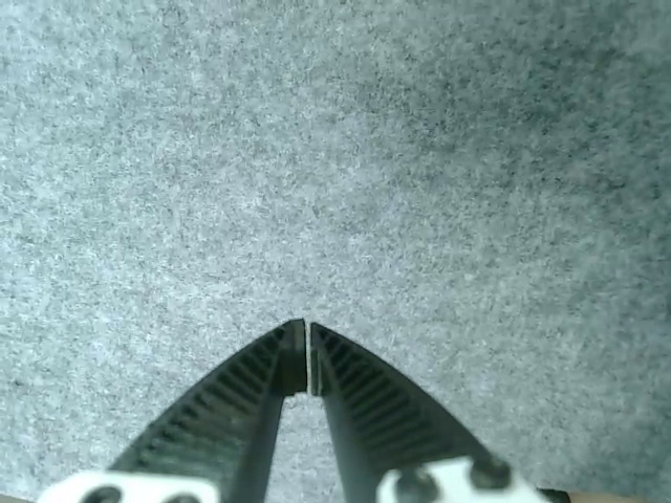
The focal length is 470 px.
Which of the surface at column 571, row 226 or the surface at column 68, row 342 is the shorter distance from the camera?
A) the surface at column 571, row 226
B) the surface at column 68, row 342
A) the surface at column 571, row 226
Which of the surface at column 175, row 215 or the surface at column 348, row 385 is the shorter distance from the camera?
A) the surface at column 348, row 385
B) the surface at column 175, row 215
A) the surface at column 348, row 385
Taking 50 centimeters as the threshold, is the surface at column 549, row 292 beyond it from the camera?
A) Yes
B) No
B) No
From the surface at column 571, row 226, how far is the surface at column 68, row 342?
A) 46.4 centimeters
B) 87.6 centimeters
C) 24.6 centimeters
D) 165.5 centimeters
C) 24.6 centimeters
